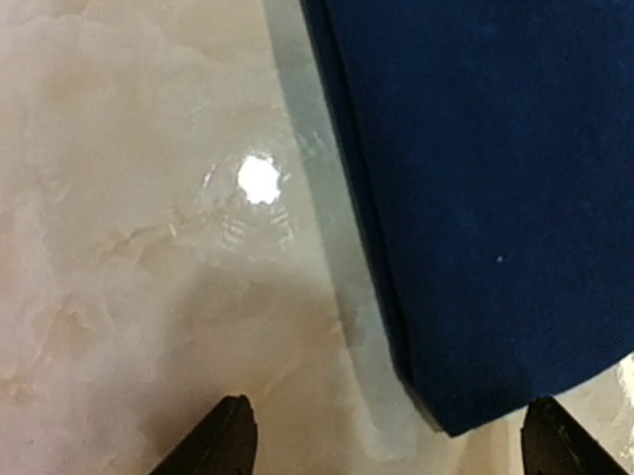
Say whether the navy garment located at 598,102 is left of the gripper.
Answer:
no
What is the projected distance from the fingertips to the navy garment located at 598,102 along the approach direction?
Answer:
To be level with the navy garment located at 598,102, the gripper must still advance 2.4in.
